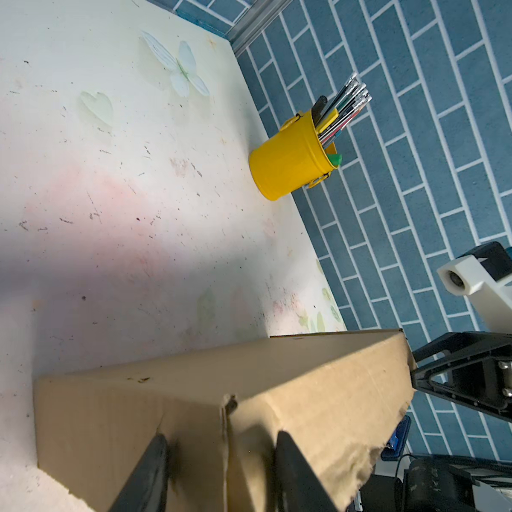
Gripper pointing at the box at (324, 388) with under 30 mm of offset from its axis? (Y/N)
N
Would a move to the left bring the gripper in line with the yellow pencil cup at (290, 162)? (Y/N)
N
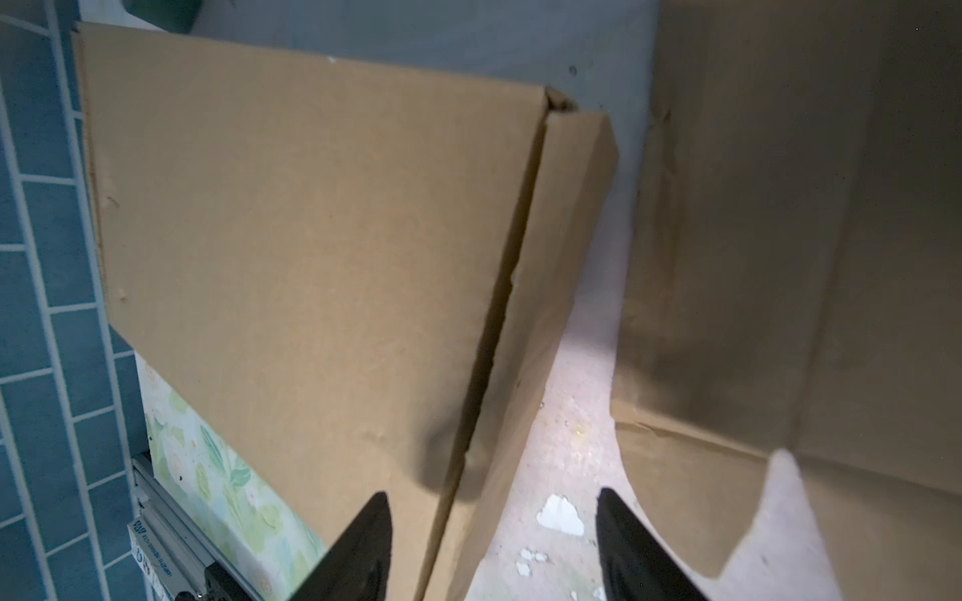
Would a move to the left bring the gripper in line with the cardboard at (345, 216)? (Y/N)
Y
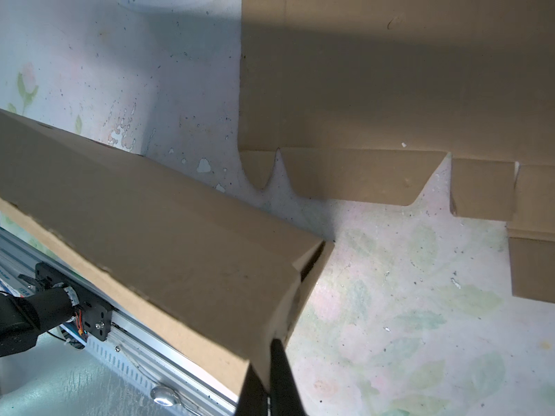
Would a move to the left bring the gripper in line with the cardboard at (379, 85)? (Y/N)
N
